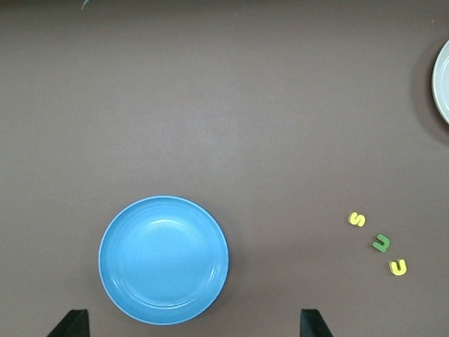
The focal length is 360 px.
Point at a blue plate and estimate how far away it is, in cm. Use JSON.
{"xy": [163, 251], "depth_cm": 56.6}
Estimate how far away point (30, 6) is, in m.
0.570
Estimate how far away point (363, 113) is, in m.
0.585
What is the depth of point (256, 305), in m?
0.575
